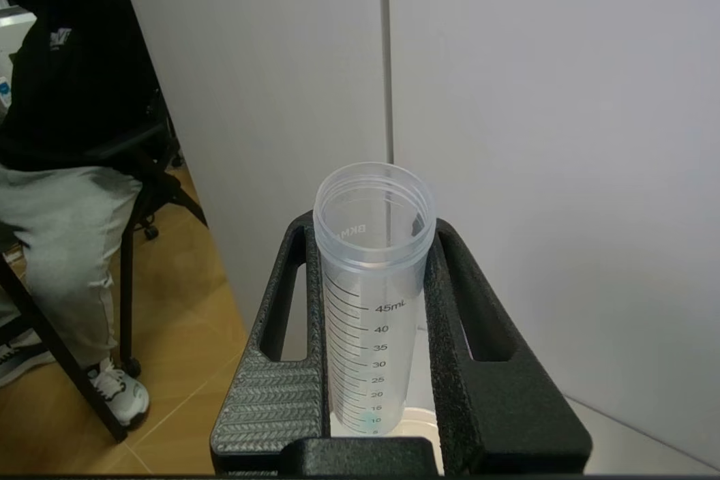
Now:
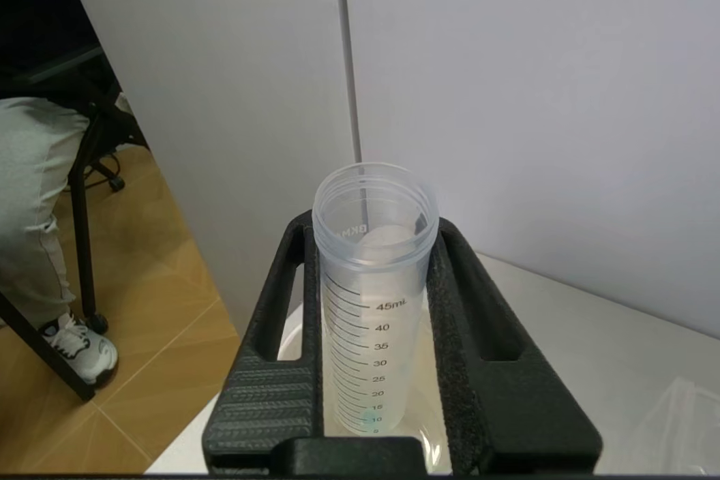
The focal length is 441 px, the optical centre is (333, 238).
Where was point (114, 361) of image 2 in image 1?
[146, 404]
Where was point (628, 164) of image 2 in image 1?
[585, 310]
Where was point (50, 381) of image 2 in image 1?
[85, 420]
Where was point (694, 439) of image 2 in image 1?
out of view
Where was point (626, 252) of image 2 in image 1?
[590, 365]
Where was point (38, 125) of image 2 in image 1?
[104, 191]
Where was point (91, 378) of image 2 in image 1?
[126, 420]
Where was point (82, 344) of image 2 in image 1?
[118, 387]
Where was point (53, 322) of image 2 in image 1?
[95, 366]
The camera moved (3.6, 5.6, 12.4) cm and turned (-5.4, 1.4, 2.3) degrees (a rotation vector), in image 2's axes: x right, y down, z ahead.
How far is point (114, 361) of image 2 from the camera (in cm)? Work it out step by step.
Same point in image 1: (146, 404)
Lens distortion: small
Without the rotation = (146, 404) rotated by (5.4, -1.4, -2.3) degrees = (145, 367)
Parallax in x = 145 - 114 = 31 px
Pixels from centre = 145 - 333 = -188 px
Depth = (focal length * move right - pixels from centre * move ahead) / parallax = (441 * 3.6 - (-188) * 12.4) / 31 = (1587.6 - (-2331.2)) / 31 = 3918.8 / 31 = 126.4 cm
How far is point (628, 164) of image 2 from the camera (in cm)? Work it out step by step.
Same point in image 1: (585, 310)
Lens distortion: small
Without the rotation = (585, 310) rotated by (5.4, -1.4, -2.3) degrees = (570, 258)
Parallax in y = 258 - 164 = 94 px
Pixels from centre = 258 - 238 = 20 px
Depth = (focal length * move down - pixels from centre * move ahead) / parallax = (441 * 5.6 - 20 * 12.4) / 94 = (2469.6 - 248) / 94 = 2221.6 / 94 = 23.6 cm
